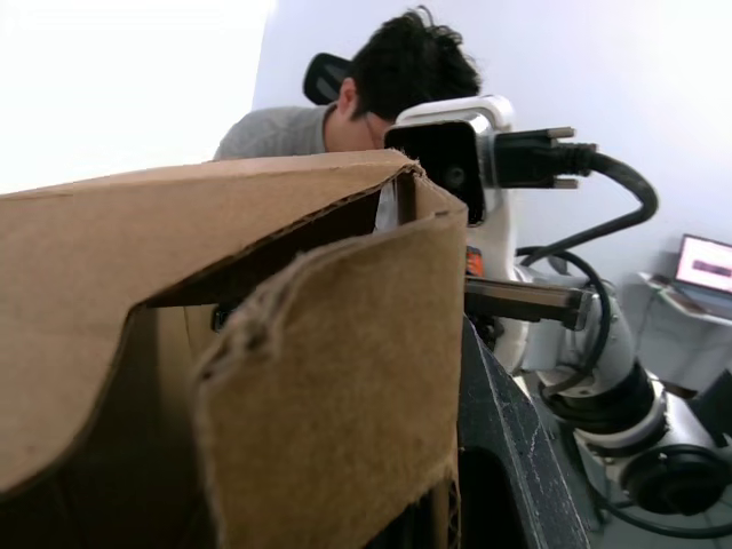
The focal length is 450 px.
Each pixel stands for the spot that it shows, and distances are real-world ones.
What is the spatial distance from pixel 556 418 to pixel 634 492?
73 millimetres

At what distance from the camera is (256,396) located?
0.157ft

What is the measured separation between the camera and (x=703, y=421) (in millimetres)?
309

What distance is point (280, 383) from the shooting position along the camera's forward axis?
0.161 ft

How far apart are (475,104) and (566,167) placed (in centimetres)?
4.3

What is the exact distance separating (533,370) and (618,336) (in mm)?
62

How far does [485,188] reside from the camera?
0.568 feet

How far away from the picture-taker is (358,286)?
5.3 cm

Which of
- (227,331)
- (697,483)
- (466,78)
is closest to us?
(227,331)

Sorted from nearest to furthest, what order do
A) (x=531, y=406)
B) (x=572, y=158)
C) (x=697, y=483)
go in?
(x=531, y=406)
(x=572, y=158)
(x=697, y=483)

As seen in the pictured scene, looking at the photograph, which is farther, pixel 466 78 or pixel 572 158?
pixel 466 78

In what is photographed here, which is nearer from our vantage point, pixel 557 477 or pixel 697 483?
pixel 557 477

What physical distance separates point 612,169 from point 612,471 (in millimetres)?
248

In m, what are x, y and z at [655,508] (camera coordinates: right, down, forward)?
(0.199, 0.162, 0.307)

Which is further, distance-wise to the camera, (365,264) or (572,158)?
(572,158)

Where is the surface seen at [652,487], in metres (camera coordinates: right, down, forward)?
(0.196, 0.147, 0.305)

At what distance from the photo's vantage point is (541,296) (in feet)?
0.479

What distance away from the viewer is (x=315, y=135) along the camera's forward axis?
0.851 m

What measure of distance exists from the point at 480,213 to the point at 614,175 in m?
0.051

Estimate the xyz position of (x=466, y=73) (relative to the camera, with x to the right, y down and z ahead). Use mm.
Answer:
(158, -321, 721)

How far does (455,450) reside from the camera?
0.061 m

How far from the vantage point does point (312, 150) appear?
849 millimetres

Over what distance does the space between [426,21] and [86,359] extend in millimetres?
879
